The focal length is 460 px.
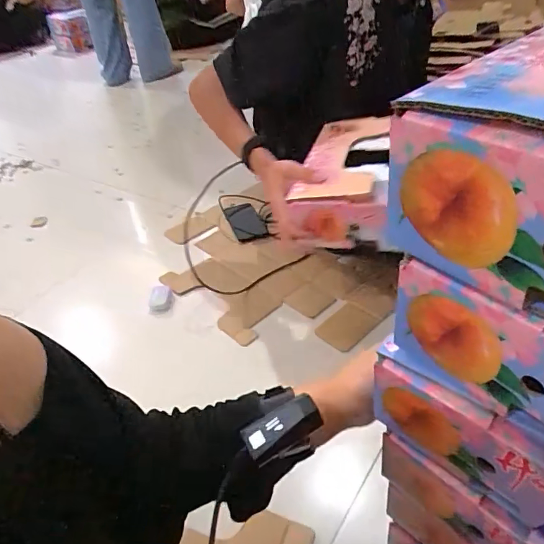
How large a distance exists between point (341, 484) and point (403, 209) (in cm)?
53.5

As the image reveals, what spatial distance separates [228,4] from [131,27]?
0.508 m

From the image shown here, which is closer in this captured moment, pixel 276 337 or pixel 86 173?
pixel 276 337

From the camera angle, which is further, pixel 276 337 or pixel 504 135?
pixel 276 337

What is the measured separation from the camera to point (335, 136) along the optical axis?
2.635 ft

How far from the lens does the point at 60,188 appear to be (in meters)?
1.469

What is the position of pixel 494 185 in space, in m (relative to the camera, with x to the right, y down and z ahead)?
(0.104, -0.041, 0.218)

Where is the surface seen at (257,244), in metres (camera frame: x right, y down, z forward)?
(-0.035, -0.065, 1.111)

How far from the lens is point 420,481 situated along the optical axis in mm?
420

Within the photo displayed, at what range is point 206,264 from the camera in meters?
1.087

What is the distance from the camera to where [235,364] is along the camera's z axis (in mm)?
918

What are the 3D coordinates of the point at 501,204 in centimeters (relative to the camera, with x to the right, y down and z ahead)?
(10.9, -3.2, 22.0)

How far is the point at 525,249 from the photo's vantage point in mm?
223

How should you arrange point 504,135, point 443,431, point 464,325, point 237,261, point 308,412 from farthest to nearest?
point 237,261
point 308,412
point 443,431
point 464,325
point 504,135

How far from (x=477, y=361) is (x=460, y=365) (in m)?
0.016

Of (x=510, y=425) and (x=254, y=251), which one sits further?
(x=254, y=251)

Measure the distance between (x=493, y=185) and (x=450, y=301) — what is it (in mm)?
93

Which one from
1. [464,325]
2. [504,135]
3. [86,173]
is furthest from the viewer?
[86,173]

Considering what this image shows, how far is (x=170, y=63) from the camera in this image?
2375mm

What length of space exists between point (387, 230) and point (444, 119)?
462 mm

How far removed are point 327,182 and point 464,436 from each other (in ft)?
1.462

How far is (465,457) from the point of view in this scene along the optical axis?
352 mm

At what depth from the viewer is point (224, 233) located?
1.182 m
